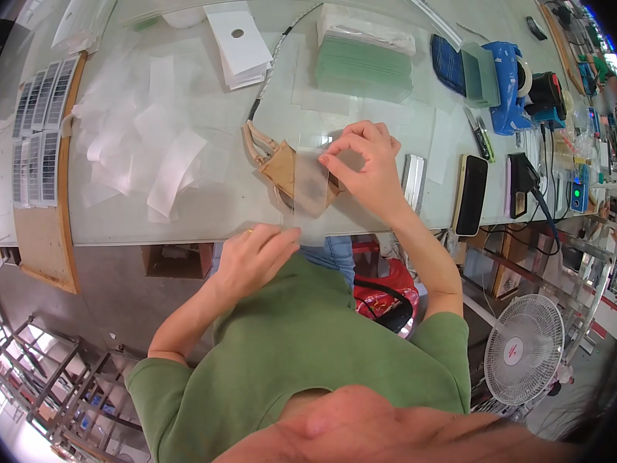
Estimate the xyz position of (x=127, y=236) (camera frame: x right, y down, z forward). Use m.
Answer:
(-0.307, 0.010, 0.316)

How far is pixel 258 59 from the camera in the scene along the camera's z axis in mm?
232

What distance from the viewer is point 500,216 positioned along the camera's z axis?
42.9cm

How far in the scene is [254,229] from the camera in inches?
10.89

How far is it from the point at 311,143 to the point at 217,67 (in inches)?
7.49

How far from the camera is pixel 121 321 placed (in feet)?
3.784

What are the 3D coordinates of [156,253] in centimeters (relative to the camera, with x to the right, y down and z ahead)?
(-69.4, 10.4, 92.0)

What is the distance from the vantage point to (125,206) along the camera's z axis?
0.962 ft

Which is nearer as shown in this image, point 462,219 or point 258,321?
point 258,321

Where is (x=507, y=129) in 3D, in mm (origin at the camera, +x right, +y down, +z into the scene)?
(441, -218, 341)

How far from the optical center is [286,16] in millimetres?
256

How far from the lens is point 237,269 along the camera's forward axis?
0.919 ft

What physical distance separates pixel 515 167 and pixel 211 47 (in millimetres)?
668

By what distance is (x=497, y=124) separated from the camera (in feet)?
1.163

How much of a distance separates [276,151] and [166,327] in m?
0.322

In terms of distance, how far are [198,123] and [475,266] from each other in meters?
1.634

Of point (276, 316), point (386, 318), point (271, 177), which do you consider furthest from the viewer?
point (386, 318)

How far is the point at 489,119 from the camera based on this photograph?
0.358 metres

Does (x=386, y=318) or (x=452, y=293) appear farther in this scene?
(x=386, y=318)

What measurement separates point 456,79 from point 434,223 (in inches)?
11.61

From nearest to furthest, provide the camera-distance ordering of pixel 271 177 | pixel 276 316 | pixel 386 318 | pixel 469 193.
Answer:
pixel 271 177
pixel 276 316
pixel 469 193
pixel 386 318

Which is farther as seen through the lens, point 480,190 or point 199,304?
point 480,190

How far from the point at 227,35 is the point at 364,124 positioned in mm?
219
